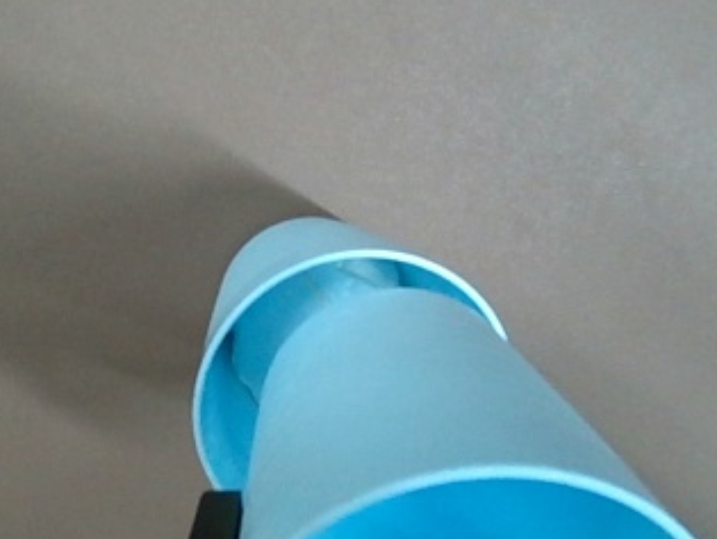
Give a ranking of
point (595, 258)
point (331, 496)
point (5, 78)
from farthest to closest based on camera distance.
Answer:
point (595, 258)
point (5, 78)
point (331, 496)

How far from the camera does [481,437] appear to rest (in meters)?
0.126

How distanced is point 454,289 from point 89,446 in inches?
4.98

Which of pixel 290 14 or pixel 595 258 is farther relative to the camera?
pixel 595 258

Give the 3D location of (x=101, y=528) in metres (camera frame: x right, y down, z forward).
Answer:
(-0.085, 0.085, 0.287)

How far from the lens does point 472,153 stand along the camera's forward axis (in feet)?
0.908

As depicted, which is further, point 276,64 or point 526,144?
point 526,144

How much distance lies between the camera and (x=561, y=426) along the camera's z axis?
0.450 ft

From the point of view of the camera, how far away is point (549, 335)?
0.299 m

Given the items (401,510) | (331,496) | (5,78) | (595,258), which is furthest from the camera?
(595,258)

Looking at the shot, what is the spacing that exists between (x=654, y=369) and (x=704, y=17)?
118 mm

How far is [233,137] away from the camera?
0.261 metres

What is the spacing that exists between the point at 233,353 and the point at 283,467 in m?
0.121

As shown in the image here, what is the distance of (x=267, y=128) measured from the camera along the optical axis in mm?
262

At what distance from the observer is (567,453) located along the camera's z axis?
12.6 cm

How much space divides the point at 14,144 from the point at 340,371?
5.60 inches

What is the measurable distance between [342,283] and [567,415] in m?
0.106

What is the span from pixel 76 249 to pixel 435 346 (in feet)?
0.461

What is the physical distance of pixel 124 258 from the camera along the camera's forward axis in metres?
0.264

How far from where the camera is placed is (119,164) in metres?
0.257

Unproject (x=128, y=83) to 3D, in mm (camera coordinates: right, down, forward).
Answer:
(-67, -54, 251)

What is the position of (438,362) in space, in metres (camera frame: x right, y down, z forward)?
(0.014, 0.016, 0.155)

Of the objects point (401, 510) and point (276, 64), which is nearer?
point (401, 510)
